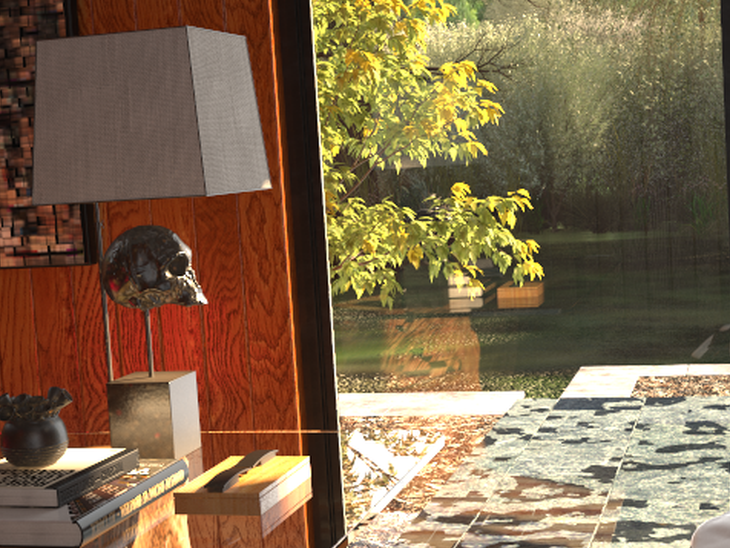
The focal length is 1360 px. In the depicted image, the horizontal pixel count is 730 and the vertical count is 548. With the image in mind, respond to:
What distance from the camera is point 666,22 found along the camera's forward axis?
10.3 ft

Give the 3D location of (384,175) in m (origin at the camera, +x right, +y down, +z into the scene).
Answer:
(0.05, -0.24, 3.37)

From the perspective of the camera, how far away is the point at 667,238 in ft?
10.5

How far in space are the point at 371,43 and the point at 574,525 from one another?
1281 millimetres

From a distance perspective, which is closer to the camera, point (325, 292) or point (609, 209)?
point (609, 209)

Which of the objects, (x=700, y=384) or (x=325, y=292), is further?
(x=325, y=292)

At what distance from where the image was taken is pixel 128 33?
222 cm

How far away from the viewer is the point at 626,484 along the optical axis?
3285 mm

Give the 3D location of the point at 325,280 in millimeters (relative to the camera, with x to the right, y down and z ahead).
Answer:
(-99, 15, 3433)

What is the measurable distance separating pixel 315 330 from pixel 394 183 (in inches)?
16.7

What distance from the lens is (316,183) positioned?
341cm

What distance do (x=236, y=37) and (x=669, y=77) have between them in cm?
120

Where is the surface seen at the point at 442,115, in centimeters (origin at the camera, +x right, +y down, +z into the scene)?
(19, -38, 331)

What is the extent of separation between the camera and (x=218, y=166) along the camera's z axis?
225 cm

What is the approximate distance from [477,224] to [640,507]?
786 mm

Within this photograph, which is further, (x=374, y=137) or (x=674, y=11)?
(x=374, y=137)

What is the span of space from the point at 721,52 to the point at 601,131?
322mm

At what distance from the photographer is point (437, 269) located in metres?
3.36

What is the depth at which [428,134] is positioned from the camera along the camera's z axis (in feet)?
10.9

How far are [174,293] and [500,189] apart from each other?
1.18 meters

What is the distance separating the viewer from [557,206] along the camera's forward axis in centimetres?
326
